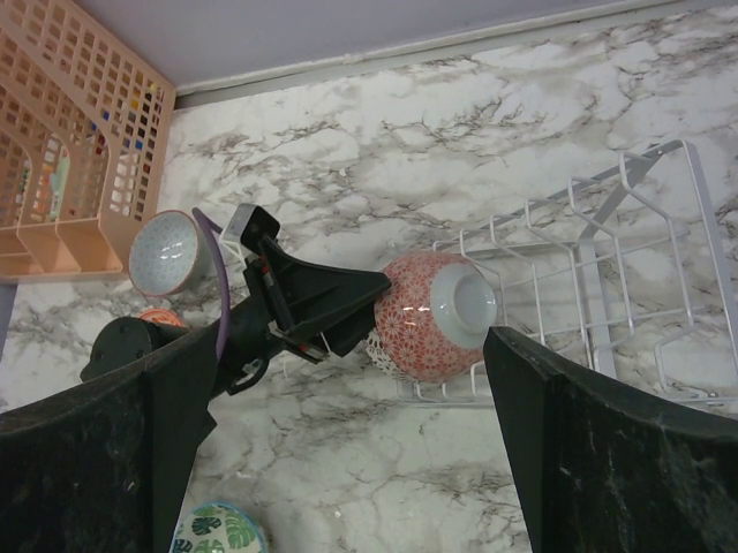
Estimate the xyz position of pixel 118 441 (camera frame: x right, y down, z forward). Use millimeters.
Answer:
(-50, 33, 90)

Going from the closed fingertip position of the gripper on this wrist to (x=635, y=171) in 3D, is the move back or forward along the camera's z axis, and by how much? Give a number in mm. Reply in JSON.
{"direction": "forward", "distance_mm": 157}

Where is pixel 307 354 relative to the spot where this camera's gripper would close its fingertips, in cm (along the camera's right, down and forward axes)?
(-4.6, 4.5, 22.9)

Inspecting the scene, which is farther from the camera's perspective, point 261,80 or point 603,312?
point 261,80

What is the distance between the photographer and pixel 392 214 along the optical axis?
0.55m

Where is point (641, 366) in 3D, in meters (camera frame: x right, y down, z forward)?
(0.257, 0.084, 0.426)

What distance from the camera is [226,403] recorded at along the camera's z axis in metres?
0.57

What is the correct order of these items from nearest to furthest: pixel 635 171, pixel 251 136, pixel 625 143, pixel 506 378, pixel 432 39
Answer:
pixel 506 378 < pixel 635 171 < pixel 625 143 < pixel 432 39 < pixel 251 136

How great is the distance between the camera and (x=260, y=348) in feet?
1.24

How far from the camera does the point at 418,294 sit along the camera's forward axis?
352 millimetres

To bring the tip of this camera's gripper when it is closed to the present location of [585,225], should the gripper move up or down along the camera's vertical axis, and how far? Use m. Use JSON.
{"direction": "up", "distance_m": 0.074}

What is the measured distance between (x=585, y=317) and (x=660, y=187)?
154mm

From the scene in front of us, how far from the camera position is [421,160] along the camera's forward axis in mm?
554

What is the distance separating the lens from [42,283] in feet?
2.42

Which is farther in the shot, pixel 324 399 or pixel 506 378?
pixel 324 399

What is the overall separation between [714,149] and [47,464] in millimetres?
566

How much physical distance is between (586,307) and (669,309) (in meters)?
0.07

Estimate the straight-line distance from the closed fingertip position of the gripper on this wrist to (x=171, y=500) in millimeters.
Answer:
68

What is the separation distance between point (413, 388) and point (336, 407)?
94 millimetres

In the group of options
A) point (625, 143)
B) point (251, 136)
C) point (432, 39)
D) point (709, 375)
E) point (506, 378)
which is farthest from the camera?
point (251, 136)

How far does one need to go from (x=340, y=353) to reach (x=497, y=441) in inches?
7.69

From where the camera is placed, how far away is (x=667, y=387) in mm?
415

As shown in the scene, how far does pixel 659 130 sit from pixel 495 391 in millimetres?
460

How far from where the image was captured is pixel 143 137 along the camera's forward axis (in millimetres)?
673

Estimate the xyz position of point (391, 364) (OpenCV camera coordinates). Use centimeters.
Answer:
(1.7, 7.2, 38.2)

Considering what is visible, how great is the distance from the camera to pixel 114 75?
2.062 feet

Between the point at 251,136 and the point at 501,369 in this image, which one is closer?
the point at 501,369
